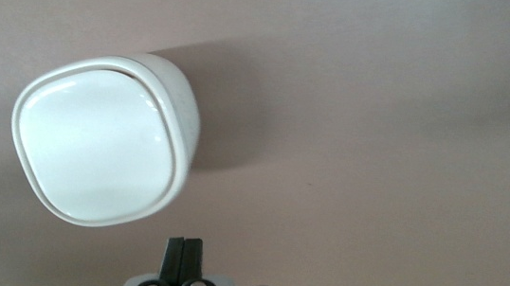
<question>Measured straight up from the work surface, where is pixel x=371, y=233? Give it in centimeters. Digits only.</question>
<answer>0.0</answer>
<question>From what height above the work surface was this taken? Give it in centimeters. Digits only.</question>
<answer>39.0</answer>
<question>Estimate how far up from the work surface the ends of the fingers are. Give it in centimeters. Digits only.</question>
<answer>25.5</answer>
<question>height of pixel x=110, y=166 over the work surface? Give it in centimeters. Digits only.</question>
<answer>13.7</answer>
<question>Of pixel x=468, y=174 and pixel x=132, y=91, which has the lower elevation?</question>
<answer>pixel x=468, y=174</answer>
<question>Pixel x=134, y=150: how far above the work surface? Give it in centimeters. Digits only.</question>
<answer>13.7</answer>
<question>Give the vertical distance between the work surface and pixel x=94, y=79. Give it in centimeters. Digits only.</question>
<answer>13.5</answer>
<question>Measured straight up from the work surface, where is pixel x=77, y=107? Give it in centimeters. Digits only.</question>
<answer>13.7</answer>
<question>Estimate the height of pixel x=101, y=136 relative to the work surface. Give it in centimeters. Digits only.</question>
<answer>13.8</answer>
